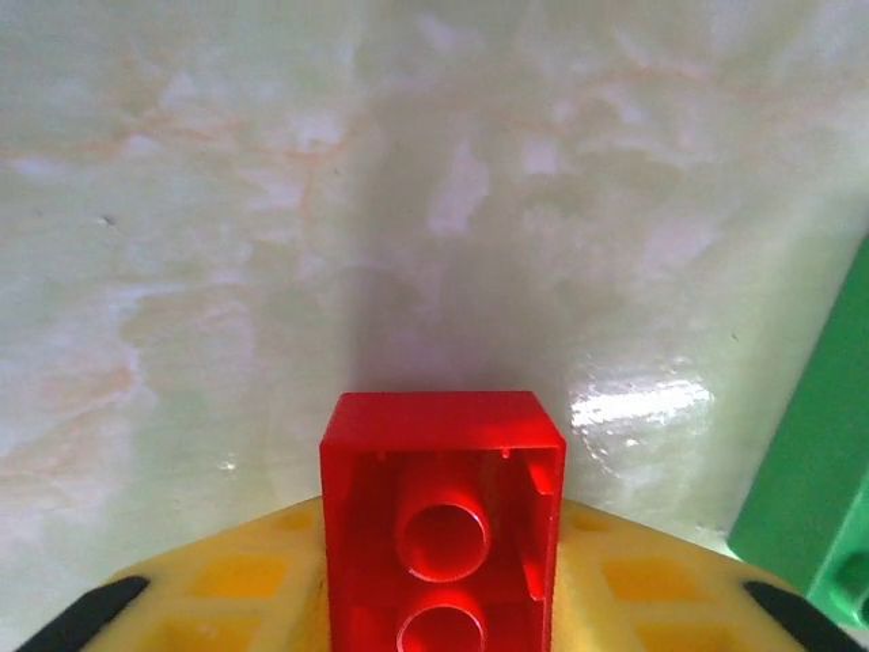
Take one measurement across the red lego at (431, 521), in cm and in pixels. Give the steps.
Real span ≈ 3.2 cm
Edge pixels: (325, 521), (557, 521)
Apparent span = 557 − 325 = 232 px
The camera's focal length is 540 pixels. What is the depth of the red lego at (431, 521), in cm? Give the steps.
Depth = focal length × real span / apparent span = 540 × 3.2 / 232 = 7.4 cm
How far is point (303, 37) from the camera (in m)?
0.079
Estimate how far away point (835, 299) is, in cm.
9.6
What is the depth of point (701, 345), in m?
0.095
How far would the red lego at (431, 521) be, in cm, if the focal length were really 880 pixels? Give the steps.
Depth = focal length × real span / apparent span = 880 × 3.2 / 232 = 12.1 cm
